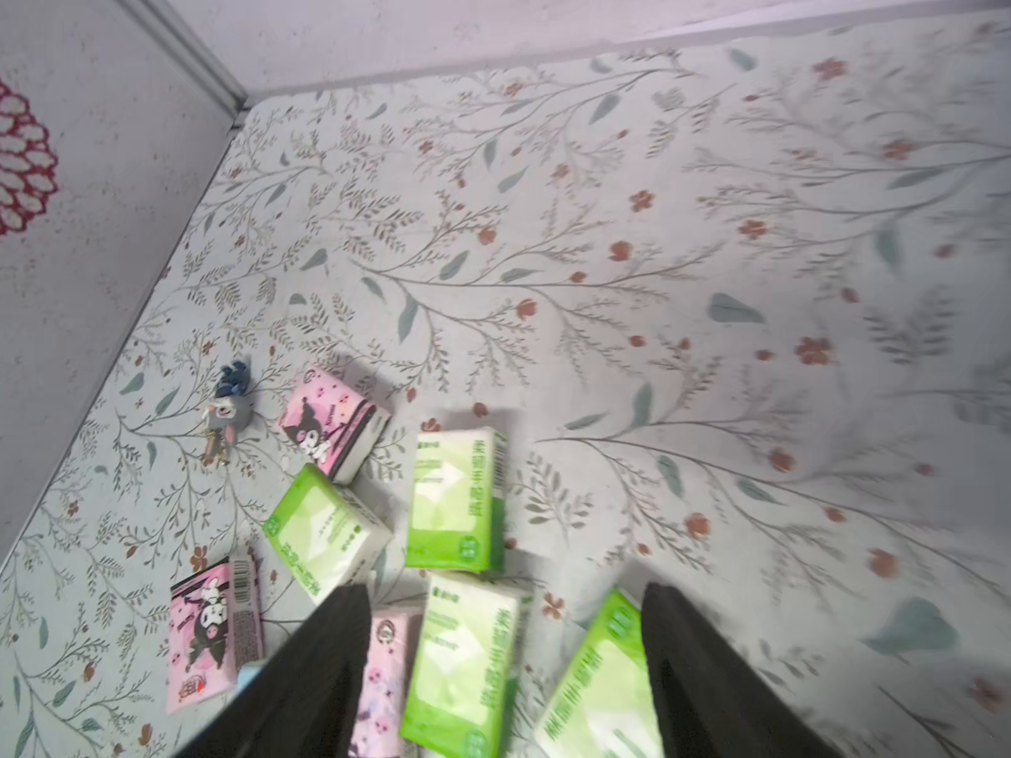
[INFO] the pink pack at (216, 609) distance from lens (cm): 27
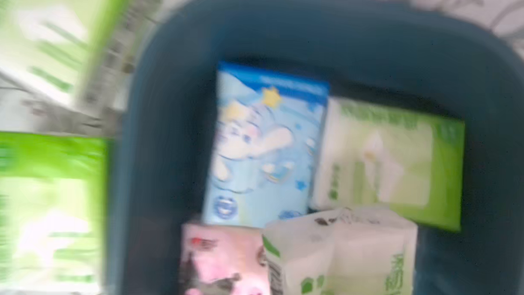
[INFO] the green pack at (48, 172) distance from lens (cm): 13
